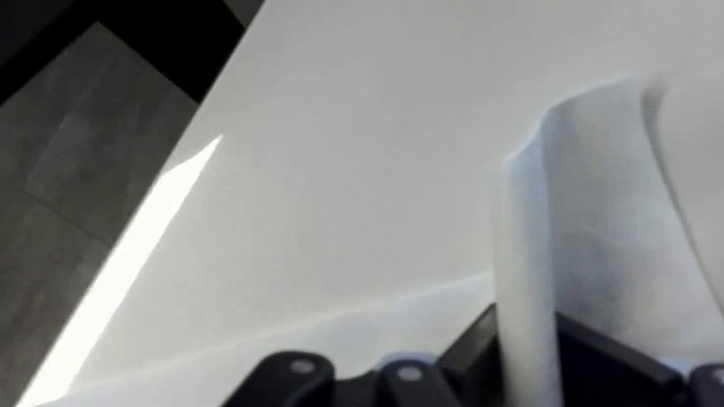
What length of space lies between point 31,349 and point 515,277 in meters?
1.19

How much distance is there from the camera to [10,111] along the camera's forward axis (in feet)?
4.15

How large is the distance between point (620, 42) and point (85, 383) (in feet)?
0.53

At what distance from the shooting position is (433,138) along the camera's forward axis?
0.597ft

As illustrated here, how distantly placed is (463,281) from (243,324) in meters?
0.06

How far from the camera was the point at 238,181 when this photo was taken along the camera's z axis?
18.9 cm

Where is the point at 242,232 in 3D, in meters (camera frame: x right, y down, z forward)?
(-0.031, 0.008, 0.186)

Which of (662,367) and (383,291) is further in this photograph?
(383,291)

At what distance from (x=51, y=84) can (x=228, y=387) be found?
1.21 metres

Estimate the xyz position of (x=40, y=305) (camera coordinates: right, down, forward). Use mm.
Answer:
(-527, 170, 1181)

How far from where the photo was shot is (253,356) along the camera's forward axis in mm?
179

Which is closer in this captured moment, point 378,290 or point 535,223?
point 535,223

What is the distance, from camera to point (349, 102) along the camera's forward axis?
188 mm

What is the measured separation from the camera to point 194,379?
0.592 feet

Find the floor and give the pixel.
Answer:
(75, 159)

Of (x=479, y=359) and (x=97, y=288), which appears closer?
(x=479, y=359)

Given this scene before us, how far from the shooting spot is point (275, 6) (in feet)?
0.65

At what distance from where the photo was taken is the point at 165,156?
1183 millimetres
